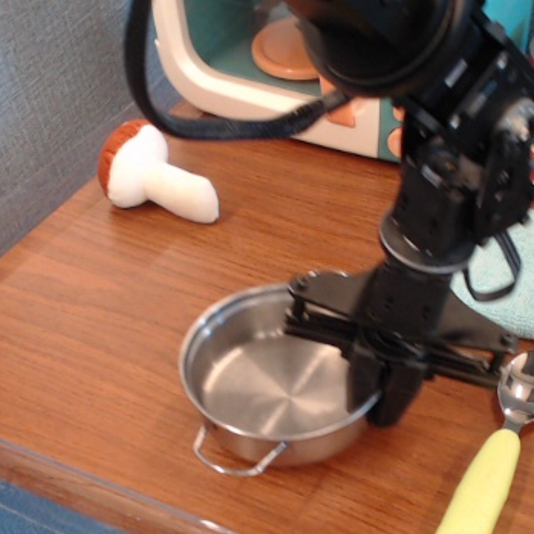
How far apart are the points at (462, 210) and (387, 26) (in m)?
0.117
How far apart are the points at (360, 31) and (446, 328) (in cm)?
18.7
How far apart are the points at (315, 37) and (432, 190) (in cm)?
10.2
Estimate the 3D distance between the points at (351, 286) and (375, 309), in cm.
2.1
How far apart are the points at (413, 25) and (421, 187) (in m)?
0.110
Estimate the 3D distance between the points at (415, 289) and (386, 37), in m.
0.153
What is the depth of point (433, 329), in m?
0.400
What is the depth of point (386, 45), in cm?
23.7
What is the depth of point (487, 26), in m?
0.275
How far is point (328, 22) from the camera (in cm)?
23.7
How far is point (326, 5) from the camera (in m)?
0.220
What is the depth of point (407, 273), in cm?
37.3
